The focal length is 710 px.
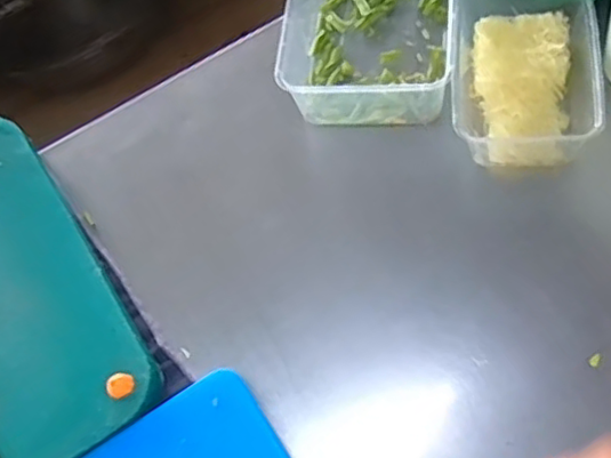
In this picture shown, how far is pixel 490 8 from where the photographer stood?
631 mm

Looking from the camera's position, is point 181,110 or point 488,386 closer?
point 488,386

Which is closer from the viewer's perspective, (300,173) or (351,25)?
(300,173)

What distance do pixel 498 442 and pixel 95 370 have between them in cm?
29.7

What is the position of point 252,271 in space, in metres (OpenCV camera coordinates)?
(-0.042, 0.036, 0.602)

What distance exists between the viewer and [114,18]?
2.106 meters

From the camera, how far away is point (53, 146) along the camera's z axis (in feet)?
2.318

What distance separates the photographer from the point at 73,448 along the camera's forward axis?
50.9 centimetres

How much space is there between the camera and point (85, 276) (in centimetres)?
58.4

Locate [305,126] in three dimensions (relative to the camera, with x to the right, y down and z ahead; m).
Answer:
(0.003, -0.092, 0.651)

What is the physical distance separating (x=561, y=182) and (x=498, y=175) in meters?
0.053

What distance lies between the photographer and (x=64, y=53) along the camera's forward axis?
207.3 cm

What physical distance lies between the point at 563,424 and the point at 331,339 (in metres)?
0.187

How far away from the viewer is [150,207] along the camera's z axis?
0.647 meters

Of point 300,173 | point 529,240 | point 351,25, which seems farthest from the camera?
point 351,25

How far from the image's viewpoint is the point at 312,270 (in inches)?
23.31

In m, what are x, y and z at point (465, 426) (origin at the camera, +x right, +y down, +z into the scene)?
(0.116, 0.142, 0.489)

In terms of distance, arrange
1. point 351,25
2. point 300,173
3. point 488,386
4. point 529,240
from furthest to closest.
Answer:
point 351,25
point 300,173
point 529,240
point 488,386

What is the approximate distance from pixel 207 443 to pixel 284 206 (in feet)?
0.719

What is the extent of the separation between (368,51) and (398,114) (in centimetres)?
8.7

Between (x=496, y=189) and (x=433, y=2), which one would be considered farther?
(x=433, y=2)

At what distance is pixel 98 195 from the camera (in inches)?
26.04

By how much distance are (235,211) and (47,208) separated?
6.23 inches
